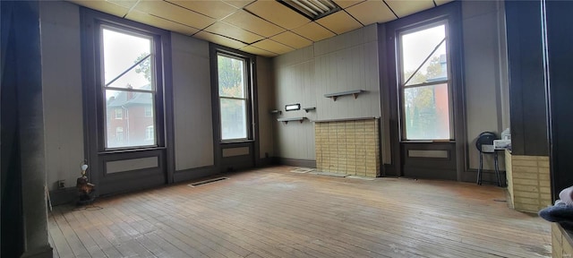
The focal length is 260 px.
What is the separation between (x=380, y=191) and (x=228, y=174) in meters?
3.59

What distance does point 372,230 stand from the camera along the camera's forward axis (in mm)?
2523

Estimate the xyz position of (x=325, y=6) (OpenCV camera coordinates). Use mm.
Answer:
(711, -2232, 4660)

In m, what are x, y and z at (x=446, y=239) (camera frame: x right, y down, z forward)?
(1.42, 0.98, 2.26)

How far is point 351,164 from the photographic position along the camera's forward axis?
18.4 ft

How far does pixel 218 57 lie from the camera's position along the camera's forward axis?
21.3 feet

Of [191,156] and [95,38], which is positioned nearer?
[95,38]

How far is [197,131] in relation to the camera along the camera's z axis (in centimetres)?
585

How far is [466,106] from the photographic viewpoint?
14.6 ft

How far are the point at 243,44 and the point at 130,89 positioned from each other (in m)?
2.76

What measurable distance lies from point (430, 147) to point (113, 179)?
585 cm

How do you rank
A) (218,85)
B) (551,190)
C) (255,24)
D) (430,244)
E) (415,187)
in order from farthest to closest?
(218,85)
(255,24)
(415,187)
(430,244)
(551,190)

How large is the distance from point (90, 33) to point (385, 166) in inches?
235

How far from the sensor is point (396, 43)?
5.24 m

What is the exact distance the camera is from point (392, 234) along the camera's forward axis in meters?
2.42

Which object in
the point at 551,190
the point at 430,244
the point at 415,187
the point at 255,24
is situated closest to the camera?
the point at 551,190

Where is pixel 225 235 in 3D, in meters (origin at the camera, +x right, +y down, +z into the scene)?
(-0.62, 1.07, 2.56)

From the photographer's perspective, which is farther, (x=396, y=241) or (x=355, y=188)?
(x=355, y=188)

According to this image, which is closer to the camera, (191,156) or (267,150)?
(191,156)

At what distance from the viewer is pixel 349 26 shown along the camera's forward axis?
5480mm

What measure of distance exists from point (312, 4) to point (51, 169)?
501cm

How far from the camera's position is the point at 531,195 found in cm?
285

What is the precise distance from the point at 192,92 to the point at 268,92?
7.93 ft
